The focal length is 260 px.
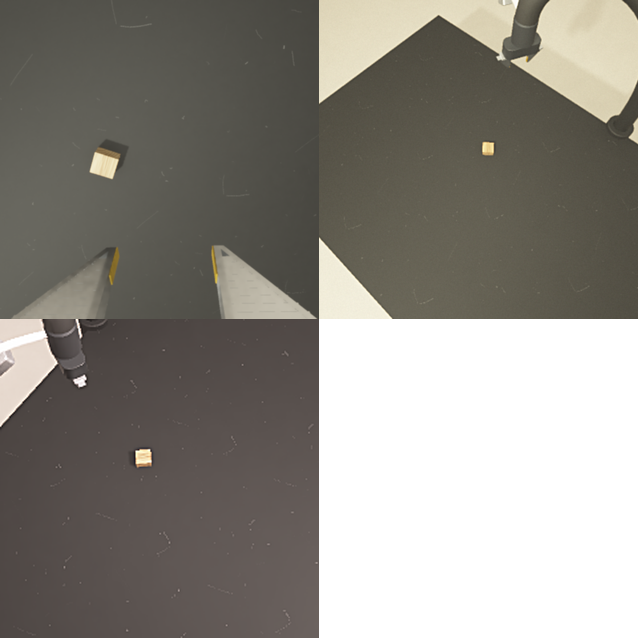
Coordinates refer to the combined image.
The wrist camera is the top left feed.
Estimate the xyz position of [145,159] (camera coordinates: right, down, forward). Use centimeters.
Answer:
(-2.2, 0.1, 42.5)

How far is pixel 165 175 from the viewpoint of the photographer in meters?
0.437

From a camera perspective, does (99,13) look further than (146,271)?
No

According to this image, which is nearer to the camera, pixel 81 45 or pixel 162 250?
pixel 81 45

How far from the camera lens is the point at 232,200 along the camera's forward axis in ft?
1.488

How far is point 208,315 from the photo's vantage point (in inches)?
24.00

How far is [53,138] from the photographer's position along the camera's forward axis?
1.367 ft

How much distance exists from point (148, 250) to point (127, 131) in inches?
9.87

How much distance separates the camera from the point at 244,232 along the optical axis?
1.600 ft

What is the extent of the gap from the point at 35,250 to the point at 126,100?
0.356m

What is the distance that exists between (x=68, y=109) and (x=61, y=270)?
34.7 cm

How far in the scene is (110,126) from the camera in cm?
40.2

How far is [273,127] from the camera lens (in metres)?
0.388

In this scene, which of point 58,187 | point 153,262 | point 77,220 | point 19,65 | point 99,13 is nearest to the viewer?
point 99,13

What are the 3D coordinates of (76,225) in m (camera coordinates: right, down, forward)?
(-0.152, 0.122, 0.498)

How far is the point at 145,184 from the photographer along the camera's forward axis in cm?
44.8

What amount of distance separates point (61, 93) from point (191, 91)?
0.182m
